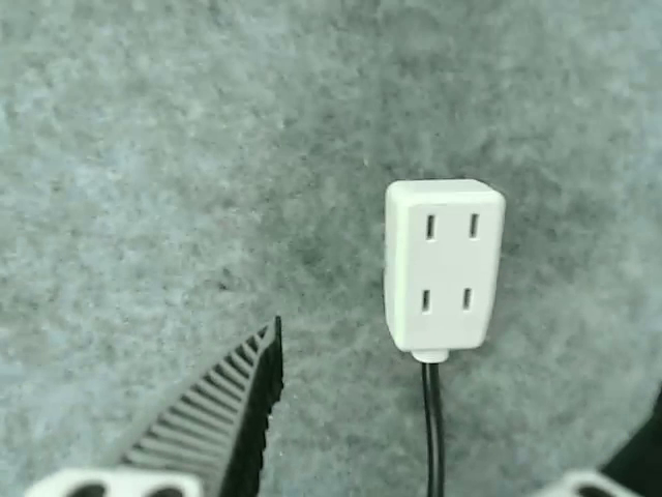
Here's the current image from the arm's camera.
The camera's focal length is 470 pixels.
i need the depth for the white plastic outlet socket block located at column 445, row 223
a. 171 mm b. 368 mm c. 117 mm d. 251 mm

c

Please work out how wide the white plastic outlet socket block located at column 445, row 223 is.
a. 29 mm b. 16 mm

a

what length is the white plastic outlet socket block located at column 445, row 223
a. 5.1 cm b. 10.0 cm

a

